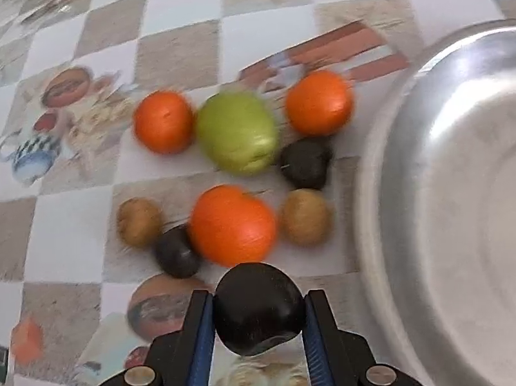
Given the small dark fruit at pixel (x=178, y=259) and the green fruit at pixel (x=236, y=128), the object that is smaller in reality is the small dark fruit.
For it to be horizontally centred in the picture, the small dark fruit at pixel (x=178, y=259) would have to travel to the right.
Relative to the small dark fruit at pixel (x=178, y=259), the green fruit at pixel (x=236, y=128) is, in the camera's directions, 1.1 inches to the right, 2.4 inches up and 0.1 inches forward.
